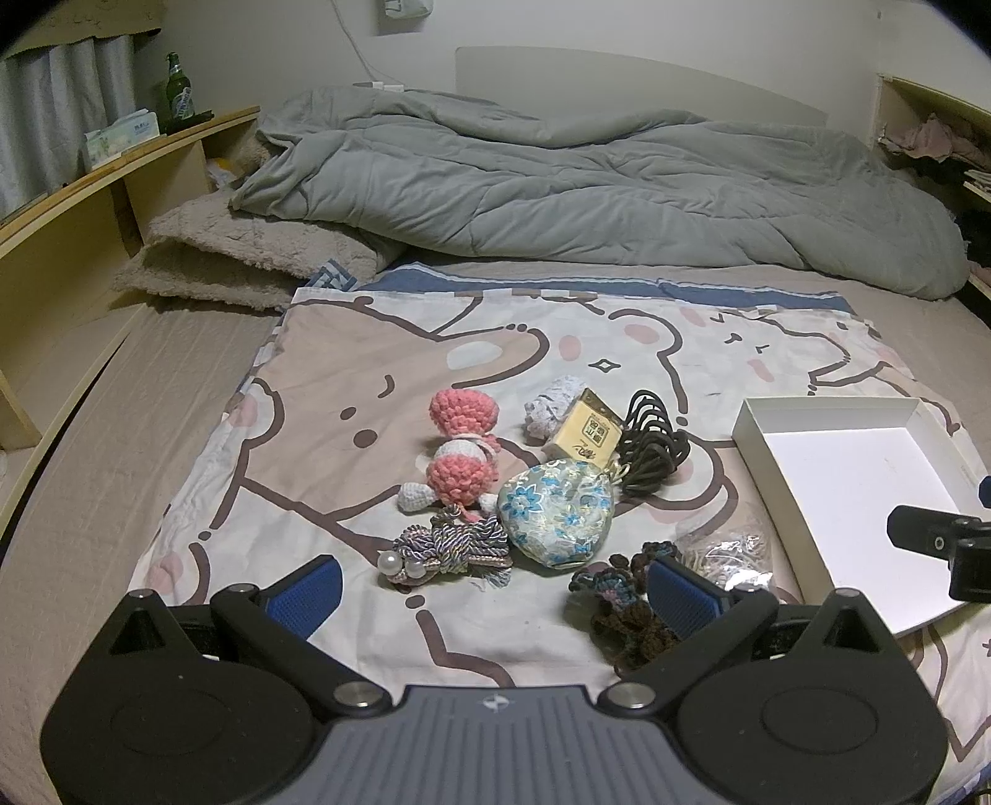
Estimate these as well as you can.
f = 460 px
The estimated distance from the bear-print cloth at (304, 465) to the blue floral pouch at (555, 509) is 10in.
From the lens, the gold packet at (589, 434) is about 16in away.
The physical width of the gold packet at (589, 434) comes out to 2in.
From where the picture was taken, the bear-print cloth at (304, 465) is about 17in away.
